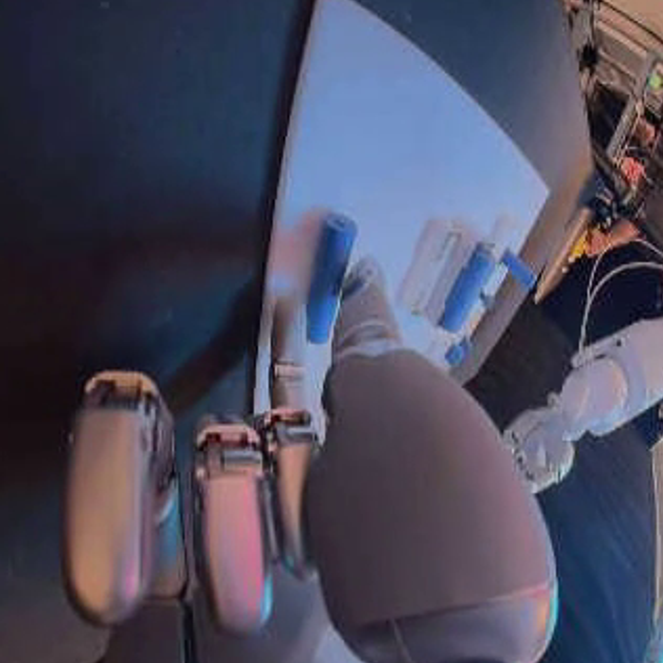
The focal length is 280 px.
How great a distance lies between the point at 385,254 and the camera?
0.521 feet

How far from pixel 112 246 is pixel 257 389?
97 mm

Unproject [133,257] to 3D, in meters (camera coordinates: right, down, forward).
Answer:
(-0.060, -0.020, 0.074)

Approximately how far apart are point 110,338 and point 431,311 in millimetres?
201

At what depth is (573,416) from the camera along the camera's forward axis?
33.1cm

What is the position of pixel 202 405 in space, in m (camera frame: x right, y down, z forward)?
(-0.064, 0.028, 0.128)

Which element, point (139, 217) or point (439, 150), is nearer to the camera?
point (139, 217)

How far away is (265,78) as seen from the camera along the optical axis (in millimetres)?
73

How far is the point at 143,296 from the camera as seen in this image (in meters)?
0.08

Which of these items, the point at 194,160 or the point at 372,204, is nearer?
the point at 194,160

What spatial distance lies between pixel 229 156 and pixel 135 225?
33 mm

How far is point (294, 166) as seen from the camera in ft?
0.32

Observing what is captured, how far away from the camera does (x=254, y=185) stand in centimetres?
9.1

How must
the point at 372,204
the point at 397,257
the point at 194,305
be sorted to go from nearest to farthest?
the point at 194,305 < the point at 372,204 < the point at 397,257

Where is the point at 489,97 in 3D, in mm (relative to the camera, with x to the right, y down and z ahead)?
(94, -118, 137)

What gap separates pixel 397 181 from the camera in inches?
5.23

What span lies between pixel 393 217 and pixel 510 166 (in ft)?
0.47

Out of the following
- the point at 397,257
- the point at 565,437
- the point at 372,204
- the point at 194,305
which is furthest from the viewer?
the point at 565,437

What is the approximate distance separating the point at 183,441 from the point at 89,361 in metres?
0.07

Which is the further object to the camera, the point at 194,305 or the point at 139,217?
the point at 194,305

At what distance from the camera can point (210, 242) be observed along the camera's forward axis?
91 mm

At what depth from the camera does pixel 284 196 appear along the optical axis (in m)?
0.10

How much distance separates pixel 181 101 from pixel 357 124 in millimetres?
65
